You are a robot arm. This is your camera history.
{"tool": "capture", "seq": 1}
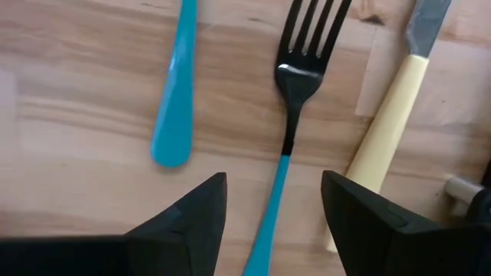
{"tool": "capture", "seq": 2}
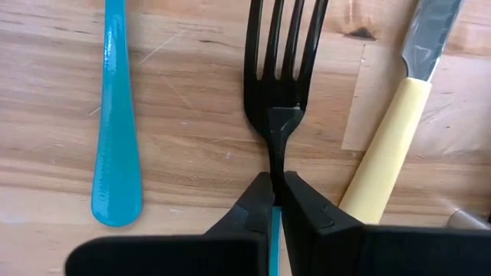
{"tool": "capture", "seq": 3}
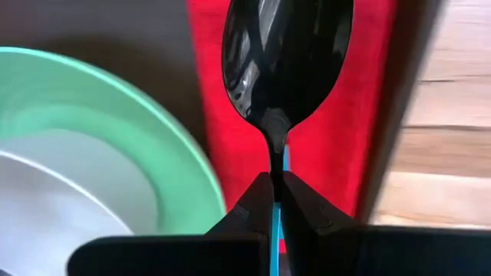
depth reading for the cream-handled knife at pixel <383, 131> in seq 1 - 12.9 cm
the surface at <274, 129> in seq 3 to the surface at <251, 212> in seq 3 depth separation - 2.9 cm
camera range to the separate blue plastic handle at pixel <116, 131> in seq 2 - 9.6 cm
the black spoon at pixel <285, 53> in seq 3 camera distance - 8.6 cm
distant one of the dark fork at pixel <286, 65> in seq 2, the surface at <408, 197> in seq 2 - the surface at <408, 197> in seq 2
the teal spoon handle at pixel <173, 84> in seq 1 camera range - 12.2 cm
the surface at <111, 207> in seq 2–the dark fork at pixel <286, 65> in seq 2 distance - 9.3 cm
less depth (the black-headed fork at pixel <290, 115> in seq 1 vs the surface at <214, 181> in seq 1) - the surface at <214, 181> in seq 1
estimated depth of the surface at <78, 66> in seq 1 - 12.0 cm
